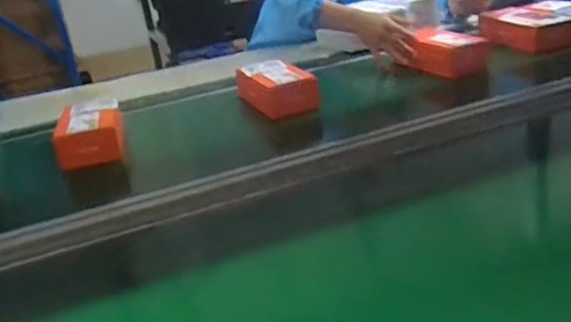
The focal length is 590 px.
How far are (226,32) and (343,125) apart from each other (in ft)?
4.439

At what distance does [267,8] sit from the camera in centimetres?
165.5

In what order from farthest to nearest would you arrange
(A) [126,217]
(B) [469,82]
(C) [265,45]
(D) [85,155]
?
(C) [265,45] → (B) [469,82] → (D) [85,155] → (A) [126,217]

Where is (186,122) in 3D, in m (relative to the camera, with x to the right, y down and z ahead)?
(-0.206, -0.080, 1.238)

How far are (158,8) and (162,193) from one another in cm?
200.4

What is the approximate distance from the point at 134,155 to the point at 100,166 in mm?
242

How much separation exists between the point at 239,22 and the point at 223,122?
4.604 feet

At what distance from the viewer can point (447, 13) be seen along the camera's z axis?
1.498 m

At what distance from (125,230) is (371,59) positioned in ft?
2.440

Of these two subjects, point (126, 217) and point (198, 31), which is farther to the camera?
point (198, 31)

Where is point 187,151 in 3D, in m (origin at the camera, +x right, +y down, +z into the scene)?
(-0.206, -0.020, 1.248)

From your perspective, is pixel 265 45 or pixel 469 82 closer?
pixel 469 82

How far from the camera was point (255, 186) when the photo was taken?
0.823 metres

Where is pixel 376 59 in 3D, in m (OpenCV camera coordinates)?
(0.194, -0.216, 1.265)

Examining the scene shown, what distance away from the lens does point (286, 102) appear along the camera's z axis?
1048 mm

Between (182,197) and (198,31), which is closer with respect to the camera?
(182,197)

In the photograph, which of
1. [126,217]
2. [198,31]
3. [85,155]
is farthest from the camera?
[198,31]

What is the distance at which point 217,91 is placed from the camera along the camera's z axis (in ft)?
4.113

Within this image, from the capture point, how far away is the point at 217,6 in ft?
7.999

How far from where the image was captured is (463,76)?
118.8cm

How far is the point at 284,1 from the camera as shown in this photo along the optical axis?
137.9 cm

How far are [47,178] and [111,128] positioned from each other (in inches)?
16.23

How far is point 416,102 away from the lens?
4.028 feet
